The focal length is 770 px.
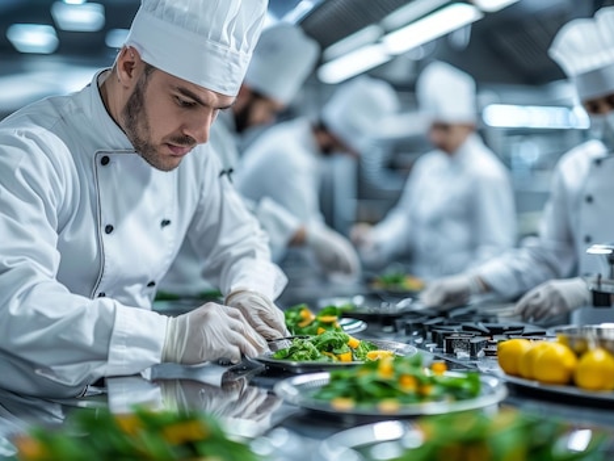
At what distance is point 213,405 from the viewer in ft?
4.81

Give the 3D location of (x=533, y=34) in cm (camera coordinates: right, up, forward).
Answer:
(156, 135, 526)

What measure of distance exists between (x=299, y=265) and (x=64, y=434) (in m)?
4.59

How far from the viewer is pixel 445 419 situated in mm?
1076

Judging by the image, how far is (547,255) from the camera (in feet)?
11.0

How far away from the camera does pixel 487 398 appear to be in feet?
4.33

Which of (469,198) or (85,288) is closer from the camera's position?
(85,288)

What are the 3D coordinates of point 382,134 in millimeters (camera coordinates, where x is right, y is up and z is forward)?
(610, 775, 6196)

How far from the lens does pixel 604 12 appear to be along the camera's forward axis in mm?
2988

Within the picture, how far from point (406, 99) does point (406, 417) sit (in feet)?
16.9

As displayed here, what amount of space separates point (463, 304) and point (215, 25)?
64.9 inches

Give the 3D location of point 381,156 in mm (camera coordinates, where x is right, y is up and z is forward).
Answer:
(615, 609, 6352)

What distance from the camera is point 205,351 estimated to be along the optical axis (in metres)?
1.66

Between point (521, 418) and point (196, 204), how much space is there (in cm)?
152

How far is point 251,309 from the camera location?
2.04 metres

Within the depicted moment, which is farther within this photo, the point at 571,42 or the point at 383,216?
the point at 383,216

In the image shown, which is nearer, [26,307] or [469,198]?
[26,307]

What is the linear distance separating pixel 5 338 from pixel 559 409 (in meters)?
1.10

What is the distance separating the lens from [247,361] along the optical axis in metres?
1.86

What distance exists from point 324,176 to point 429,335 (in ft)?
13.4

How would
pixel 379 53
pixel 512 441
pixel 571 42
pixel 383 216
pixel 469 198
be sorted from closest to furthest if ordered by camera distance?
pixel 512 441 < pixel 571 42 < pixel 379 53 < pixel 469 198 < pixel 383 216

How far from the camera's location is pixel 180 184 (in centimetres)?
230

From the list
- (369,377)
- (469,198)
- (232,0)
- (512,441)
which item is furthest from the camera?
(469,198)
